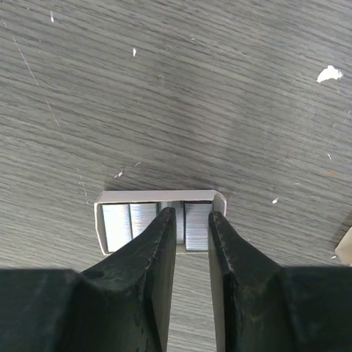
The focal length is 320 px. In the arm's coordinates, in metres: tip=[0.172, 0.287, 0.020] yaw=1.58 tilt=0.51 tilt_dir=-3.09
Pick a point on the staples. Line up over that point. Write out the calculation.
Staples: at (117, 224)
Going straight down, the gripper lands at: (191, 212)
Gap right in the image ≈ -0.036 m
Gap up in the image ≈ -0.006 m
Image right, in the arm's axes = (cos(yaw), sin(yaw)) = (cos(1.58), sin(1.58)) = (-0.009, 1.000)
Image up, in the arm's axes = (-sin(yaw), cos(yaw)) = (-1.000, -0.009)
Move = gap right × image right + gap up × image up = -0.036 × (-0.009, 1.000) + (-0.006) × (-1.000, -0.009) = (0.006, -0.036) m
New position = tip + move = (0.172, 0.287) + (0.006, -0.036) = (0.178, 0.251) m
Distance to move = √(0.006² + (-0.036)²) = 0.036 m
Already lined up (within 0.02 m)? 0.036 ≥ 0.02, so no
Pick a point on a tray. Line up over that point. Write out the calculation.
Tray: at (154, 196)
Going straight down, the gripper lands at: (191, 212)
Gap right in the image ≈ -0.018 m
Gap up in the image ≈ 0.008 m
Image right, in the arm's axes = (cos(yaw), sin(yaw)) = (cos(1.58), sin(1.58)) = (-0.009, 1.000)
Image up, in the arm's axes = (-sin(yaw), cos(yaw)) = (-1.000, -0.009)
Move = gap right × image right + gap up × image up = -0.018 × (-0.009, 1.000) + 0.008 × (-1.000, -0.009) = (-0.008, -0.018) m
New position = tip + move = (0.172, 0.287) + (-0.008, -0.018) = (0.164, 0.269) m
Distance to move = √((-0.008)² + (-0.018)²) = 0.01970 m
Already lined up (within 0.02 m)? 0.01970 < 0.02, so yes
